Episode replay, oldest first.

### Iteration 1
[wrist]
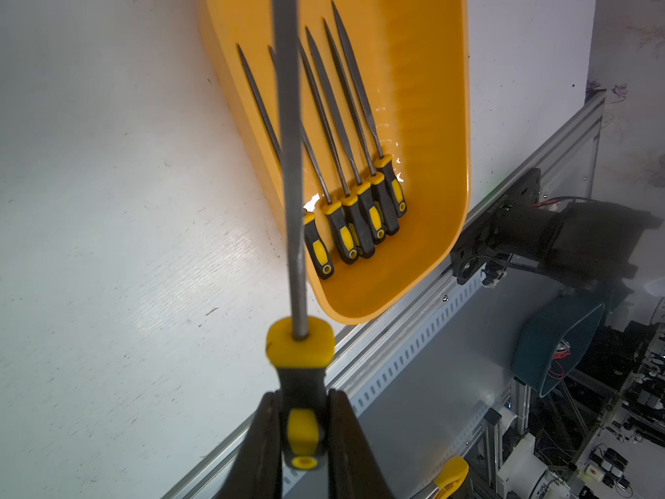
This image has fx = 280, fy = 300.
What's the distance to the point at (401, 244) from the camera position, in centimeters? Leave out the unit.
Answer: 27.4
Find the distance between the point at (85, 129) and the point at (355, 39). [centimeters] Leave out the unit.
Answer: 19.2
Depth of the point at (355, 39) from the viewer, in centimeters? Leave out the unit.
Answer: 21.5

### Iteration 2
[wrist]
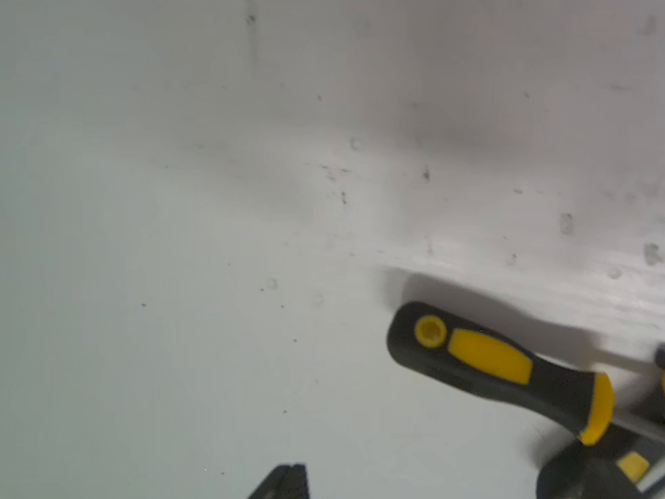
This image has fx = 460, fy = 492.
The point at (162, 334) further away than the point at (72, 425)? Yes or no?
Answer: no
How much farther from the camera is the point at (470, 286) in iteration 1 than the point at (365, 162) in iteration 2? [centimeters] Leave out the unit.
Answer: 32.0
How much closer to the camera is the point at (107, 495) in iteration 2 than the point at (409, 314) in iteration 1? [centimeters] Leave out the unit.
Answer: 11.4
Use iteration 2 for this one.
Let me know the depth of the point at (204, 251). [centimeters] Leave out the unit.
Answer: 15.6
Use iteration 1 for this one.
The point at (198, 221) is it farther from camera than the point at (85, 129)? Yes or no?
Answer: yes
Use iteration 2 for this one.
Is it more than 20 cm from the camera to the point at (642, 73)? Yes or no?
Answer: no
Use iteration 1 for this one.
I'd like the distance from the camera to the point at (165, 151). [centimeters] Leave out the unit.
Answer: 16.5
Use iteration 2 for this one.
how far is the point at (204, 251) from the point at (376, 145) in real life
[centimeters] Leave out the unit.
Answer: 6.7
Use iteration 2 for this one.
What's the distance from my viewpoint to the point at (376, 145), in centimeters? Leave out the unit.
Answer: 11.6
